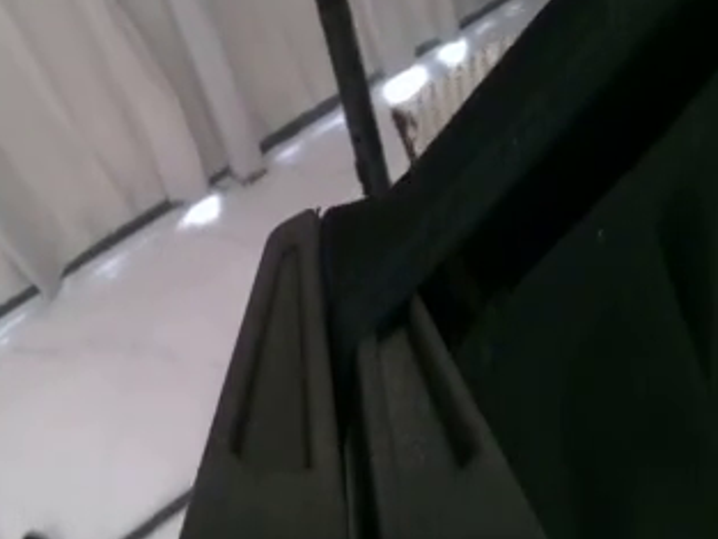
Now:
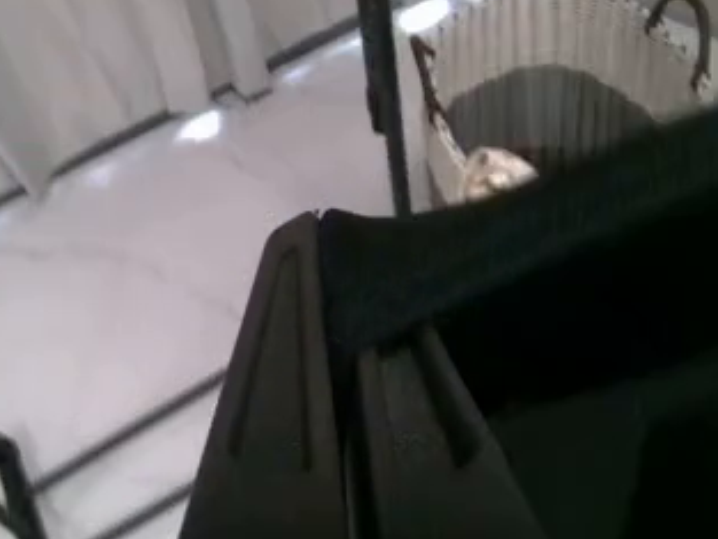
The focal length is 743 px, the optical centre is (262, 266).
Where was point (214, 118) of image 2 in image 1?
[214, 202]
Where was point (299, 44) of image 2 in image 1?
[289, 125]
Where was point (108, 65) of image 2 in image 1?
[109, 163]
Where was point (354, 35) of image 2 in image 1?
[338, 112]
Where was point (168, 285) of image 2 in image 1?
[184, 369]
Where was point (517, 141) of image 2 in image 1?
hidden
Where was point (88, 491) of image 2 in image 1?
out of view
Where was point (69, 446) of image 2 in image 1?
out of view
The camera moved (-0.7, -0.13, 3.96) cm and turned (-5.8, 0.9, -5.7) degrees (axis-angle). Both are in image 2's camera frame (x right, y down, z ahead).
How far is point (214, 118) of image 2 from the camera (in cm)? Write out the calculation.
Match in image 1: (214, 202)
Lens distortion: small
With the camera's turn undone = (214, 202) rotated by (5.8, -0.9, 5.7) degrees = (212, 120)
Parallax in x = 212 − 214 = -2 px, too small to triangulate
Depth ≈ 174.4 cm
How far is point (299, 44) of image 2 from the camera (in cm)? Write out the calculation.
Match in image 1: (289, 125)
Lens distortion: small
With the camera's turn undone = (289, 125) rotated by (5.8, -0.9, 5.7) degrees = (296, 48)
Parallax in y = 48 − 44 = 4 px, too small to triangulate
Depth ≈ 180.4 cm
